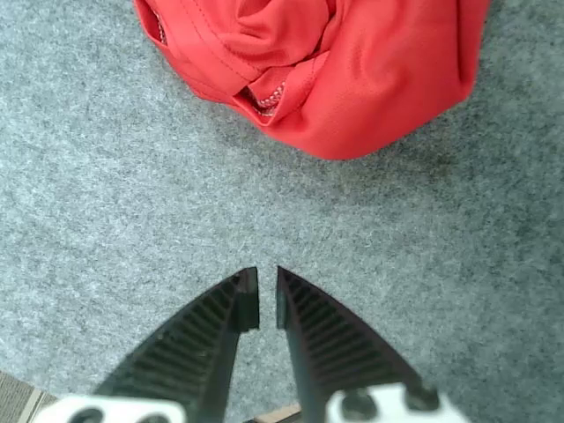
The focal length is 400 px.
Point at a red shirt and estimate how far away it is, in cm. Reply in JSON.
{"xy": [335, 62], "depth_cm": 15.4}
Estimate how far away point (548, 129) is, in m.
0.201
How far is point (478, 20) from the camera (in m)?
0.139
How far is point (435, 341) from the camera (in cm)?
23.0
